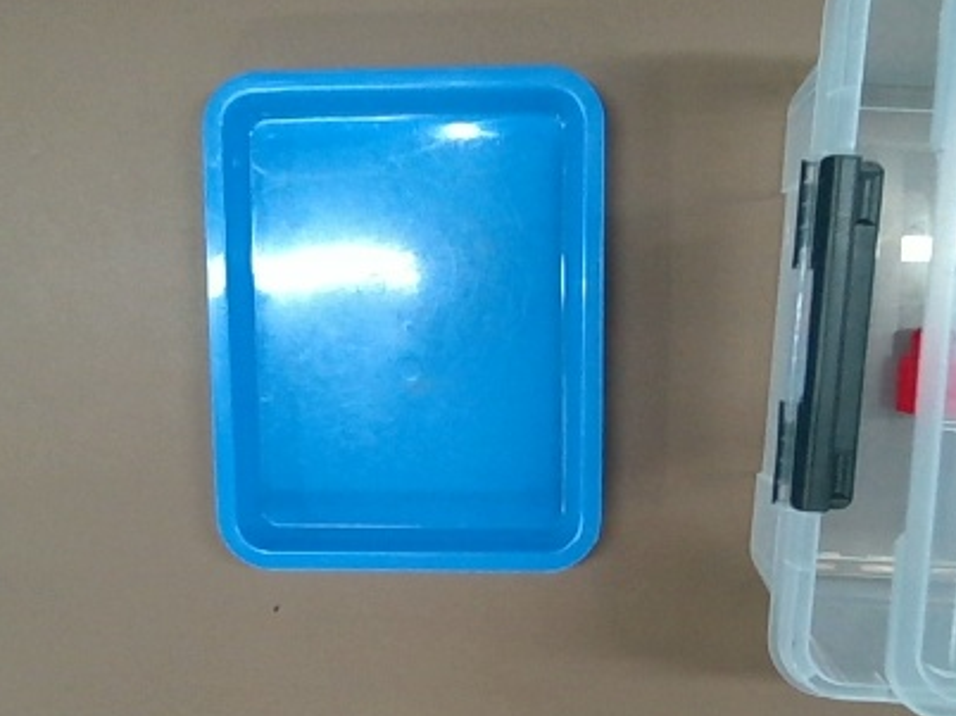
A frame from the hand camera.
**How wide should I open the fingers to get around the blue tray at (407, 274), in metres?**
Around 0.262 metres, I'd say.

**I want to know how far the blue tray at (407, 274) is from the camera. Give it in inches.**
The depth is 25.1 inches.

